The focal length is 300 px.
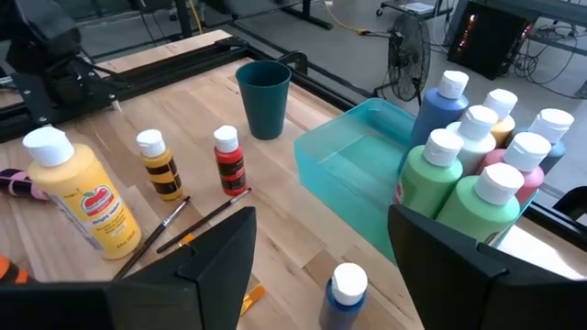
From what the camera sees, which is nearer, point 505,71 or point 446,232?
point 446,232

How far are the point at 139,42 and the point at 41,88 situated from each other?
8.564 feet

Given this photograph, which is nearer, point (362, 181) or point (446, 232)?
point (446, 232)

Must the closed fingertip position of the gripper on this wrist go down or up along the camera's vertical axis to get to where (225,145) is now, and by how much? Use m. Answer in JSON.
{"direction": "up", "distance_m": 0.042}

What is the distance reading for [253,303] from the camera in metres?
0.31

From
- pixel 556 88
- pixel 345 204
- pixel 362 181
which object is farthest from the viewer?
pixel 556 88

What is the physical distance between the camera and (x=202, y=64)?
2.123 feet

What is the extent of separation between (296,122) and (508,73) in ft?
9.19

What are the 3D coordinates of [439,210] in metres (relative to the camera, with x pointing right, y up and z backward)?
(0.134, -0.043, -0.283)

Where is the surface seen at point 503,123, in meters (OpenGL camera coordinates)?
(0.217, 0.045, -0.315)

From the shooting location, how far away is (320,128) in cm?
41.7

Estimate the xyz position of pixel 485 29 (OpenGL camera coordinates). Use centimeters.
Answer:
(149.4, 108.9, -236.8)

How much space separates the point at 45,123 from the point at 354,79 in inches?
85.44

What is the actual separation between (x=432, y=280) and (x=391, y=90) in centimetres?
229.9

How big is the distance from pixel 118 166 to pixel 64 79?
0.18m

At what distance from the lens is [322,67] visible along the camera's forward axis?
2.50 meters

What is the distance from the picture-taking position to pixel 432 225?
86mm

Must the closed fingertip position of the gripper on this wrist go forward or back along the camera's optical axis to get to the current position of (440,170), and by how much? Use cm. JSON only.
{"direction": "forward", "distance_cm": 15.1}

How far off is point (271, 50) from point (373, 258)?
265.7 cm

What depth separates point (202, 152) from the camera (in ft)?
1.54

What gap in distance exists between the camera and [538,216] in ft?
1.28

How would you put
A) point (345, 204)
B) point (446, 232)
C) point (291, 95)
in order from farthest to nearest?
point (291, 95) → point (345, 204) → point (446, 232)

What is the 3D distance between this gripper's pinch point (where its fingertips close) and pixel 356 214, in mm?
256

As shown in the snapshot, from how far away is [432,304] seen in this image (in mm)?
78

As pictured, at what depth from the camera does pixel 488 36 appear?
2.37 m

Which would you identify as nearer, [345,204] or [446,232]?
[446,232]

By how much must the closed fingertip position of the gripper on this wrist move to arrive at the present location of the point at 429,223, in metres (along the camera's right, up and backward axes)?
(0.028, 0.001, 0.022)
